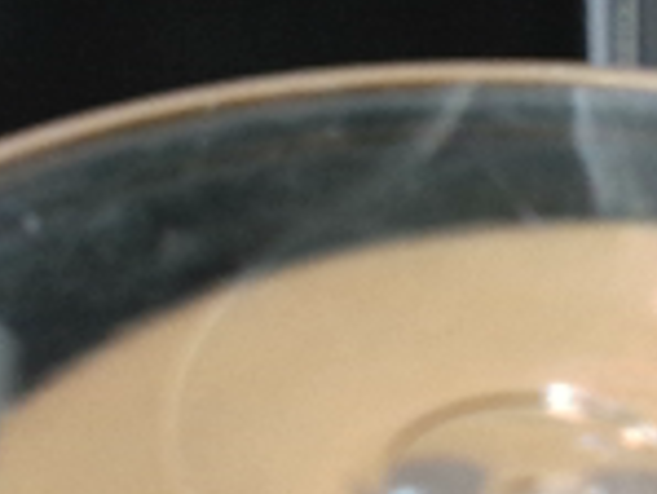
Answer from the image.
camera depth of the spot at (33, 112): 683 mm
the spot at (346, 46) to the spot at (108, 63) straight line: 125 mm
the spot at (456, 41) camera depth: 727 mm
the spot at (346, 46) distance to camera: 710 mm
